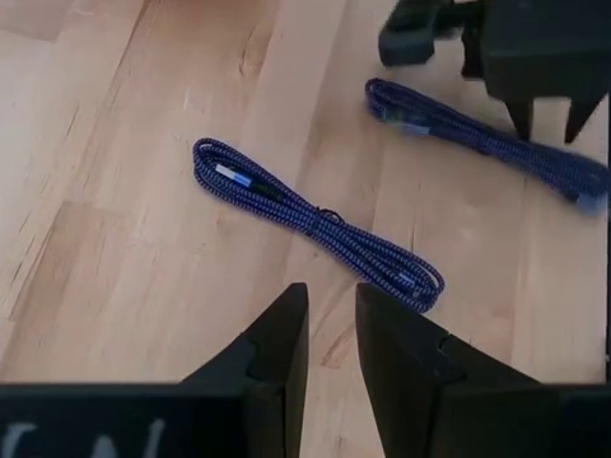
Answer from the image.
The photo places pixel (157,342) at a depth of 225 mm.
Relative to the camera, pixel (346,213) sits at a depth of 254 mm.
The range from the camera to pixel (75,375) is 217 mm.
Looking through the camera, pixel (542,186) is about 270 mm away.
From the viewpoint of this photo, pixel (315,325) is 235 mm away.
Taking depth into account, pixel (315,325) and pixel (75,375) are 133 mm apart.
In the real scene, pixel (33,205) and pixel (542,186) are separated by 318 mm, point to point.
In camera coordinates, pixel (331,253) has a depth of 247 mm.
